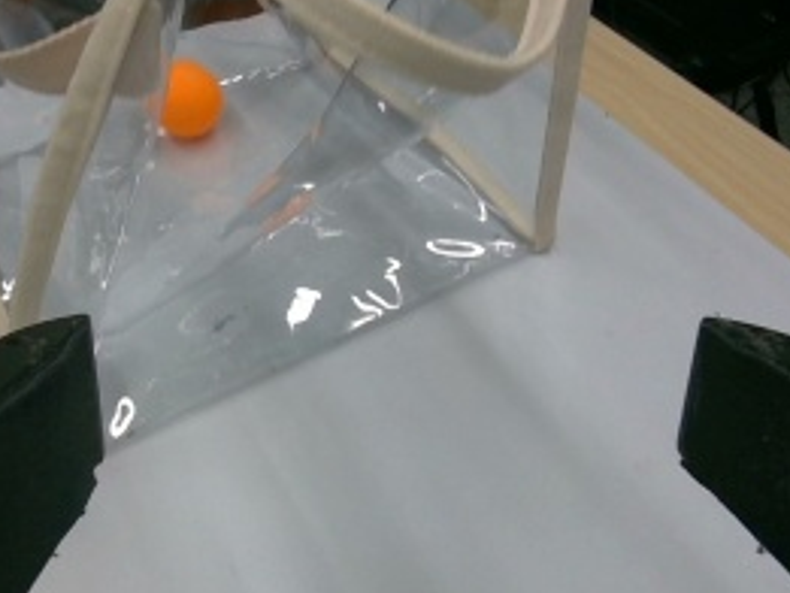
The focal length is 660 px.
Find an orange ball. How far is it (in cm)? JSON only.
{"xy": [195, 98], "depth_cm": 36.8}
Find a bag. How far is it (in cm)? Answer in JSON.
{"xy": [243, 240], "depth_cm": 32.9}
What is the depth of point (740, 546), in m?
0.239
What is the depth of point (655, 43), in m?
1.506
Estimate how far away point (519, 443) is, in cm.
26.4
